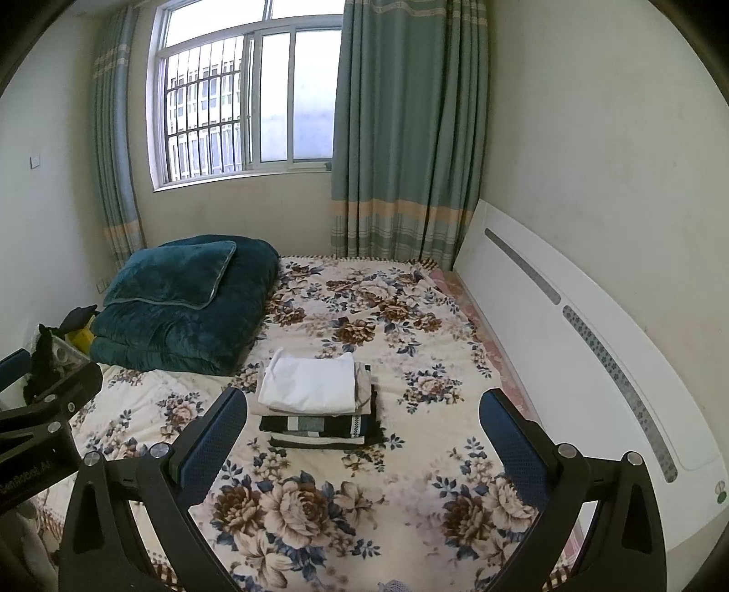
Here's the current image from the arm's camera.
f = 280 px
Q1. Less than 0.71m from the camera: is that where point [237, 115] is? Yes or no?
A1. No.

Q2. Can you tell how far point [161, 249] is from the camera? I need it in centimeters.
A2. 119.8cm.

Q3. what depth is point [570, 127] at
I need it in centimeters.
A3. 73.3cm.

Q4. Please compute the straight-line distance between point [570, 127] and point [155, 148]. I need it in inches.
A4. 105.0in.

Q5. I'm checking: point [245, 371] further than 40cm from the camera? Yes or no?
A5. Yes.

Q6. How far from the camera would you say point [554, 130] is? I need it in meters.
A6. 0.834m.

